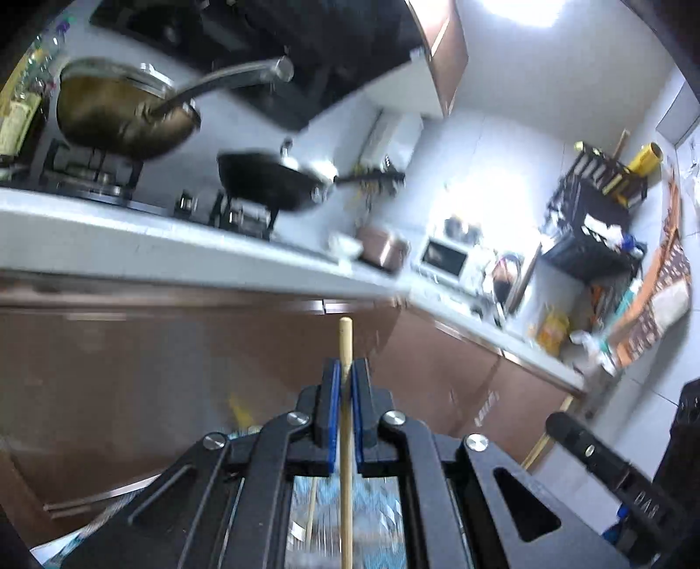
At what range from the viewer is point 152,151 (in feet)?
1.029

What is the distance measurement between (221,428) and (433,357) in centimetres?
83.1

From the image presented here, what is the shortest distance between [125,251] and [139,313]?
6.8 cm

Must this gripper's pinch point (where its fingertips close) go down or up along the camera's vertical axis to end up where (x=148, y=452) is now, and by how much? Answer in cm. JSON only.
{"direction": "down", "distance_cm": 19.1}

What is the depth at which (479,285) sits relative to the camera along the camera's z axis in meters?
1.385

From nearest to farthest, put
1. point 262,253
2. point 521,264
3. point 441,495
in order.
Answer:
1. point 441,495
2. point 262,253
3. point 521,264

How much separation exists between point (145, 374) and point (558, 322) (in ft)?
5.465

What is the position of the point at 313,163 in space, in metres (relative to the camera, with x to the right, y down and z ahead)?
(-0.147, -0.590, 1.096)

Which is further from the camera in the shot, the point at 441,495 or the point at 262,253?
the point at 262,253

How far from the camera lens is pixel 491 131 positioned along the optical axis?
4.540 feet

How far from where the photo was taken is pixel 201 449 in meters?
0.060

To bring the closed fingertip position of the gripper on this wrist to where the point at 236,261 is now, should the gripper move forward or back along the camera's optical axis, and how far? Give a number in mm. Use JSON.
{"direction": "forward", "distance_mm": 154}

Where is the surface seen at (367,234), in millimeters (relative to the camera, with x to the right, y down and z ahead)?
(116, -328, 1429)

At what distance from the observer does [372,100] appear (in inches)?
45.90

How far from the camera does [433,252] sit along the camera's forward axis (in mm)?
1537

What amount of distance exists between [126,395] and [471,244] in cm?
161.8

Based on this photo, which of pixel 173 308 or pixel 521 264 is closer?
pixel 173 308

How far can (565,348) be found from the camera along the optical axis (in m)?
1.089

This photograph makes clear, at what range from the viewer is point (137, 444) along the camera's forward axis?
237mm

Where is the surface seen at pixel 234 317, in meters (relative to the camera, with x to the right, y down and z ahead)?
(-0.145, 0.030, 0.327)

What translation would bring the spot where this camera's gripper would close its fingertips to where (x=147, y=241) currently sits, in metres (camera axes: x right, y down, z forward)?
(-0.171, -0.081, 0.052)

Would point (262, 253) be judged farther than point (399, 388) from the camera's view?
No

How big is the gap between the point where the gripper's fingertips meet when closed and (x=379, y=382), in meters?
1.036

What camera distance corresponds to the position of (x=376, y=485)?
1.407 ft

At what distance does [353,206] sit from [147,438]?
4.841 ft

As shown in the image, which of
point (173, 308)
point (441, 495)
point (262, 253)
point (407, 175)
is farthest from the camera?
point (407, 175)

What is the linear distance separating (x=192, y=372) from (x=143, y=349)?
8.8cm
